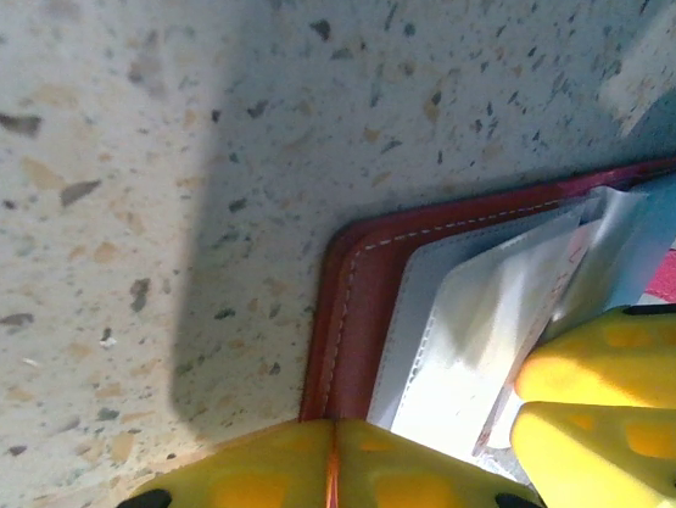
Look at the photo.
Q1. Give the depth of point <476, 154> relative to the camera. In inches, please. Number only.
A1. 3.2

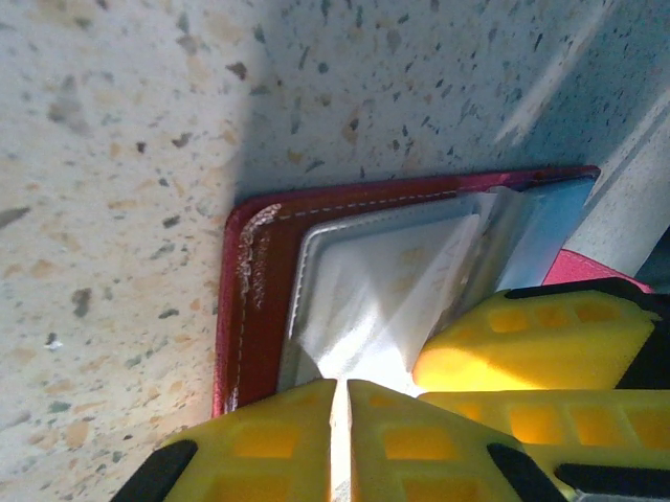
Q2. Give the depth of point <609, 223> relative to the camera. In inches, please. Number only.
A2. 10.0

